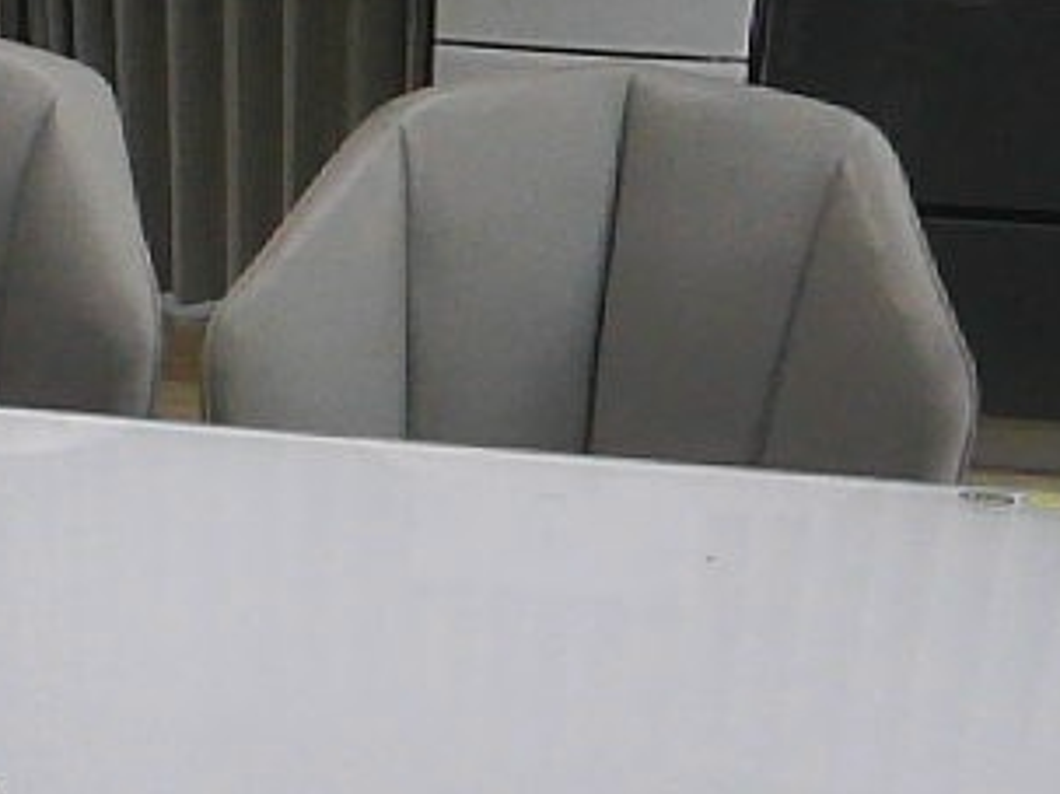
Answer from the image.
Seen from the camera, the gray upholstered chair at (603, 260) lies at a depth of 115.1 centimetres.
